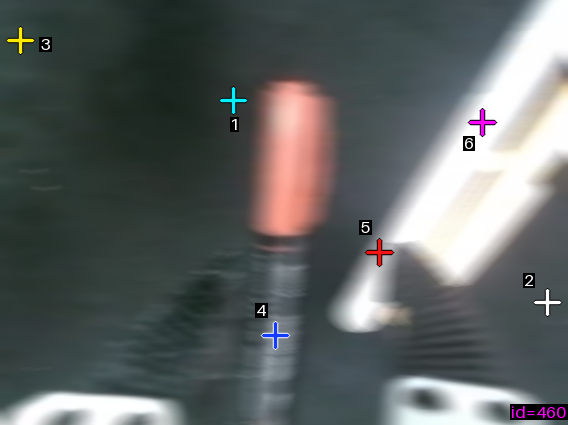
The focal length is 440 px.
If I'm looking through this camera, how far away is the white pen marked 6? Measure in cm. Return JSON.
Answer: {"answer_cm": 11.8}
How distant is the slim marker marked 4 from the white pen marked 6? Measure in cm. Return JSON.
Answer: {"answer_cm": 8.2}
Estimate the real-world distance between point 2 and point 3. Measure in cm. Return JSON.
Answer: {"answer_cm": 17.7}
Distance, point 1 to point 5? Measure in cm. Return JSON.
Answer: {"answer_cm": 6.1}
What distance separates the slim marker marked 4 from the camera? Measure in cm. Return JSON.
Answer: {"answer_cm": 12.5}
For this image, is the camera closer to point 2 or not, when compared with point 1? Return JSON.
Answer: {"answer": false}
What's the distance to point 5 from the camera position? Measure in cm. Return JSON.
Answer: {"answer_cm": 13.1}
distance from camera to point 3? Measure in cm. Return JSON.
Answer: {"answer_cm": 11.4}
